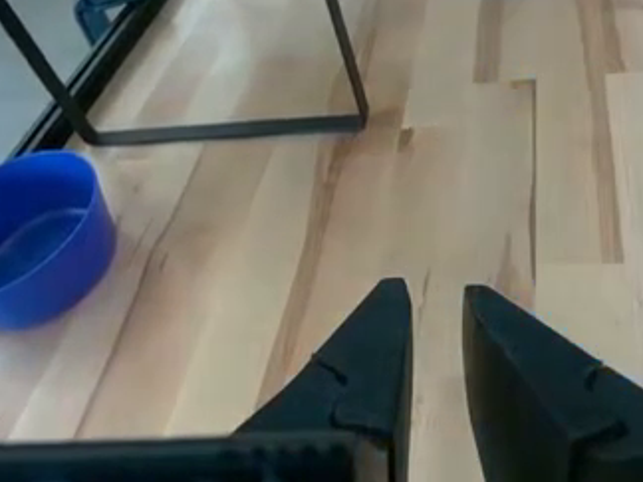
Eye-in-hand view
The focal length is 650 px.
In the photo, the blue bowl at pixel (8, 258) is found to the left of the gripper.
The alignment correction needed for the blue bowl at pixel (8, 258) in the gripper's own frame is 10.1 inches to the left and 4.9 inches down.
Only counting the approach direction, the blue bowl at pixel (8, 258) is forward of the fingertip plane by 11.1 inches.
